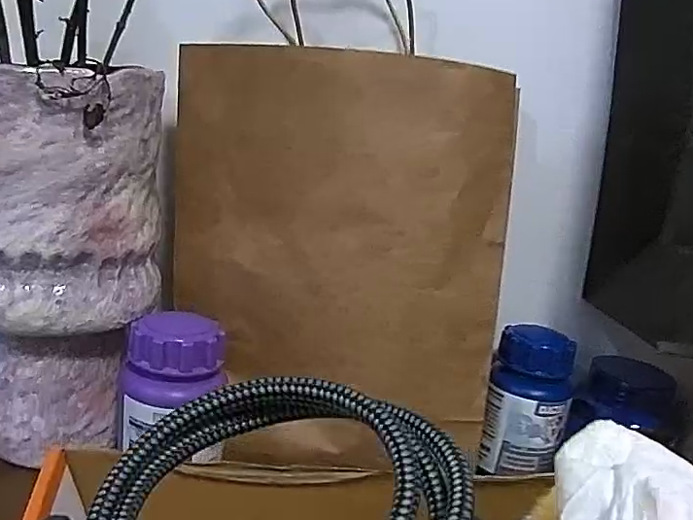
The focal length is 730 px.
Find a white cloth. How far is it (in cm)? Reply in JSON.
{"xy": [637, 508], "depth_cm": 17.1}
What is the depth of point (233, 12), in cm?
43.8
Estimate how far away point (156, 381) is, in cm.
39.4
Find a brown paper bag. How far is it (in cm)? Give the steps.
Location: (340, 184)
Endpoints: (176, 153), (508, 191)
Span in the image = √((508 − 176)² + (191 − 153)²) = 334 px
Real span ≈ 20.2 cm
Depth = focal length × real span ÷ span in the image = 730 × 20.2 ÷ 334 = 44.1 cm
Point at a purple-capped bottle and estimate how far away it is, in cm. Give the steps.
Location: (172, 364)
Endpoints: (118, 380), (224, 378)
Span in the image = √((224 − 118)² + (380 − 378)²) = 106 px
Real span ≈ 6.0 cm
Depth = focal length × real span ÷ span in the image = 730 × 6.0 ÷ 106 = 41.3 cm
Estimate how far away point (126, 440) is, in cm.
40.5
